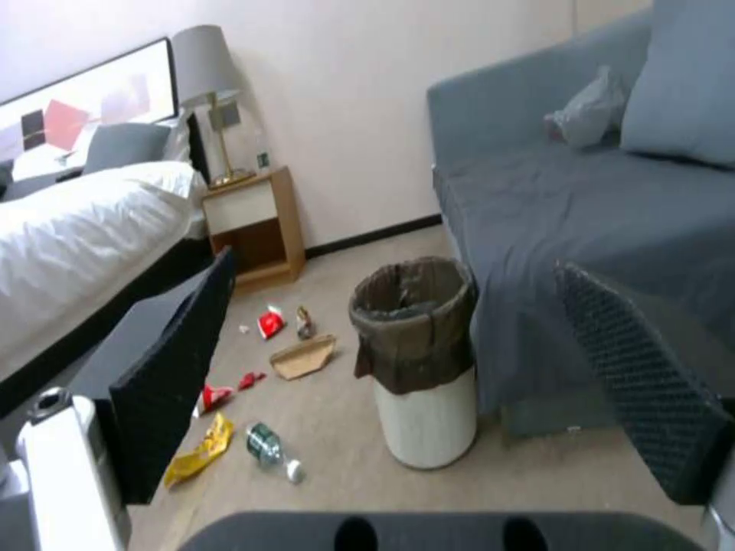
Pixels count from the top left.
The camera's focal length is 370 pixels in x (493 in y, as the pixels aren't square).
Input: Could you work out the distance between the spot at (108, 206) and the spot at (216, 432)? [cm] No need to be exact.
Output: 82 centimetres
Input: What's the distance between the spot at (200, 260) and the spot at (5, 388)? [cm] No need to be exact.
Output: 99 centimetres
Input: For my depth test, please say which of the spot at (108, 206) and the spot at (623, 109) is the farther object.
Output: the spot at (108, 206)
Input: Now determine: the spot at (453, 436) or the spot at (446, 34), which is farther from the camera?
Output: the spot at (446, 34)
